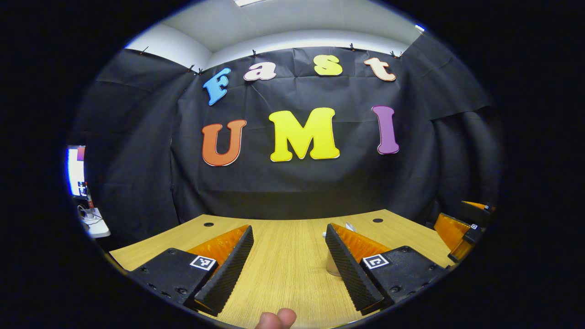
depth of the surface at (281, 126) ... 440 mm.
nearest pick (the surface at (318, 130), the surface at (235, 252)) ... The surface at (235, 252).
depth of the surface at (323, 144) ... 438 mm.
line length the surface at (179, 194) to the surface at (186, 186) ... 65 mm.
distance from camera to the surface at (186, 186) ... 476 mm.
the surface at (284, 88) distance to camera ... 426 mm.
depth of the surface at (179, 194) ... 473 mm.
